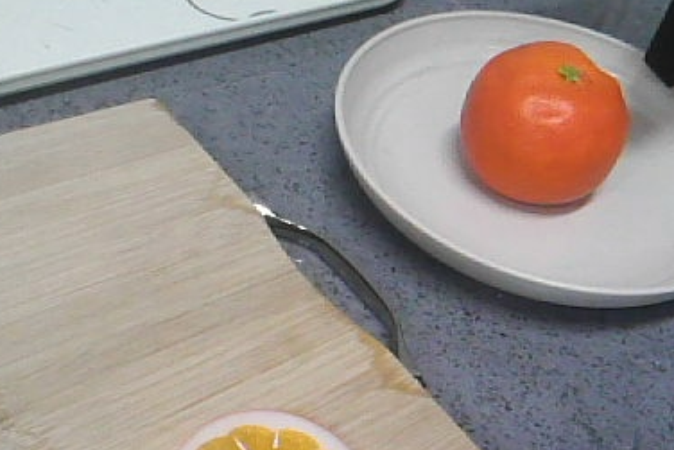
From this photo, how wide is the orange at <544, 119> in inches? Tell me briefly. Best guess: 2.8 in.
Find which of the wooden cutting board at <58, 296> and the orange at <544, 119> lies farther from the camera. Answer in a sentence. The orange is the farther one.
